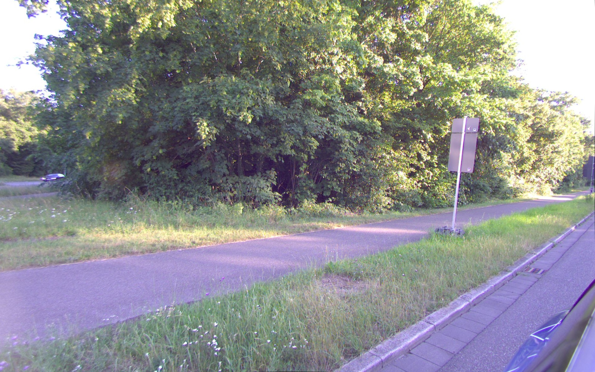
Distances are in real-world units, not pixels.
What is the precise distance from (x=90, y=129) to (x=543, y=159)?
3687cm

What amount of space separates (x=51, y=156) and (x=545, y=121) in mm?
40078

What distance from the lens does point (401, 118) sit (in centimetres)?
1289

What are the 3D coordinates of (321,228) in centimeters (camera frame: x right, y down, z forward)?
(76, 123, 843)

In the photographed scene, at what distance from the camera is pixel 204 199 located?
442 inches

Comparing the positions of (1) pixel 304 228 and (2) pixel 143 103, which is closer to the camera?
(1) pixel 304 228

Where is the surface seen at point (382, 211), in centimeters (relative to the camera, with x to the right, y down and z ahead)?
(372, 118, 1283)

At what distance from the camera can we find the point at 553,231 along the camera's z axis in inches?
340

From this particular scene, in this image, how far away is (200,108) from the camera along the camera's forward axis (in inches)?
337

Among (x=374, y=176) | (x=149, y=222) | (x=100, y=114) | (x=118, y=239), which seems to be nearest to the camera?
(x=118, y=239)

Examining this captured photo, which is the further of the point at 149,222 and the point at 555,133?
the point at 555,133

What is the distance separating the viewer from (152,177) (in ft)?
33.1

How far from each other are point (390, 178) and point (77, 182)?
516 inches

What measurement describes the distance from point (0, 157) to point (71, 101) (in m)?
70.2

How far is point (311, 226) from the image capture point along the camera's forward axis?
8.51 meters

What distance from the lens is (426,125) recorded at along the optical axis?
1246 centimetres

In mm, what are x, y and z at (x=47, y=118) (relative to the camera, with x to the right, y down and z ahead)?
(-11264, -2808, 14082)

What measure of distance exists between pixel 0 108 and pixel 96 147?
8868 cm

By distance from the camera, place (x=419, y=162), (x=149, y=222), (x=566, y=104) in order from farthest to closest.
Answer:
(x=566, y=104) > (x=419, y=162) > (x=149, y=222)

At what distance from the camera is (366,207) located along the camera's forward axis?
12.3 m

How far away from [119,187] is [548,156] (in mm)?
36392

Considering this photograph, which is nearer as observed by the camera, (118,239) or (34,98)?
(118,239)

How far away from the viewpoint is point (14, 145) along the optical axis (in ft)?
212
